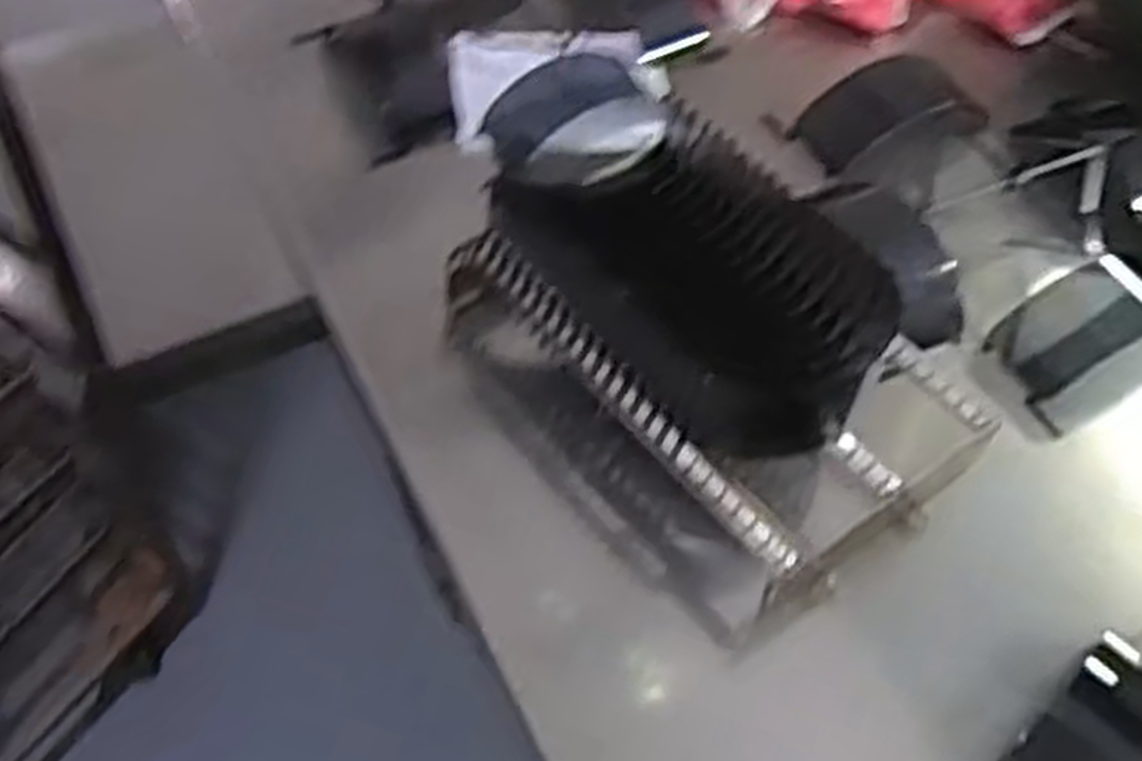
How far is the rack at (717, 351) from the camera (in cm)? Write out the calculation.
Endpoints: (488, 180), (834, 585)
Real span ≈ 34.3 cm
Span in pixels = √((834 − 488)² + (585 − 180)²) = 533 px
Focal length ≈ 1150 px
Distance = focal length × real span ÷ span in pixels = 1150 × 34.3 ÷ 533 = 74.0 cm
